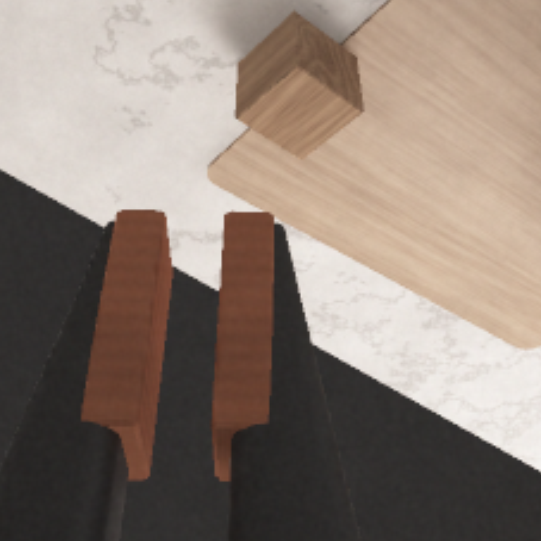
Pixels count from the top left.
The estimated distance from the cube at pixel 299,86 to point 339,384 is 83.7 inches.
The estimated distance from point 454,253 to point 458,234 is 0.7 inches.
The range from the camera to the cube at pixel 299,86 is 12.3 inches.
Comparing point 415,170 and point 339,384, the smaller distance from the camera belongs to point 415,170.
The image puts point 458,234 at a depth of 17.5 inches.
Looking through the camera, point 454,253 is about 18.0 inches away.
